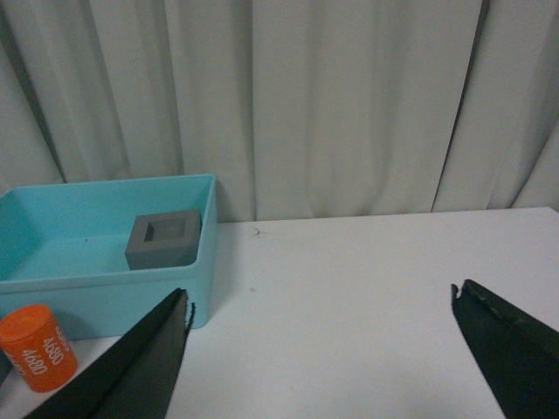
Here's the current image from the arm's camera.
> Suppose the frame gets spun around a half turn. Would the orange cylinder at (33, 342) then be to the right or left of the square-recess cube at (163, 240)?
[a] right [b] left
[a] right
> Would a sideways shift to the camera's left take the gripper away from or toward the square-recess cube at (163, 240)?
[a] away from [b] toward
[b] toward
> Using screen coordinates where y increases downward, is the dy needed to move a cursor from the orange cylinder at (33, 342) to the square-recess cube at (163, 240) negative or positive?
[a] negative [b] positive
[a] negative
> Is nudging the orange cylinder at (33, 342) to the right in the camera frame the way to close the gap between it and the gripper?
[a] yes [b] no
[a] yes
